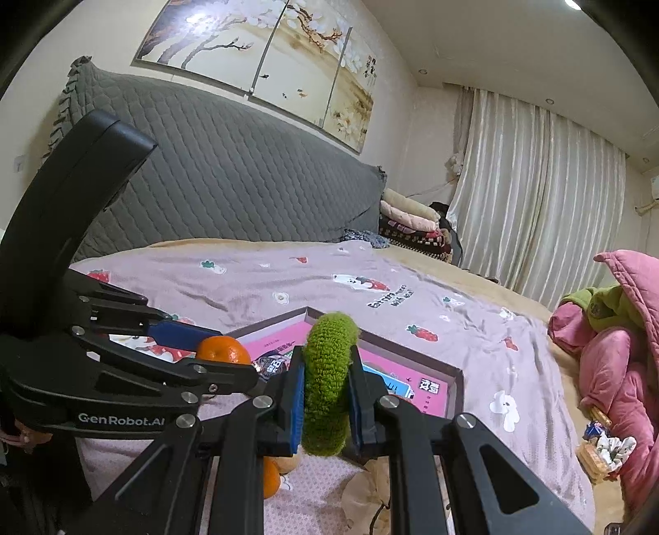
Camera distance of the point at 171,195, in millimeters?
658 mm.
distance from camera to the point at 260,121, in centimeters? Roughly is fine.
86 cm.
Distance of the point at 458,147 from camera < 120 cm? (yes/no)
No.
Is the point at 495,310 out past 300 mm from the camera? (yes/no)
Yes.
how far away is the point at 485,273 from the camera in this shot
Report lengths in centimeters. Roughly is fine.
241 cm.
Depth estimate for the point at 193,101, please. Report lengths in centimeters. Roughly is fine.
60 cm.
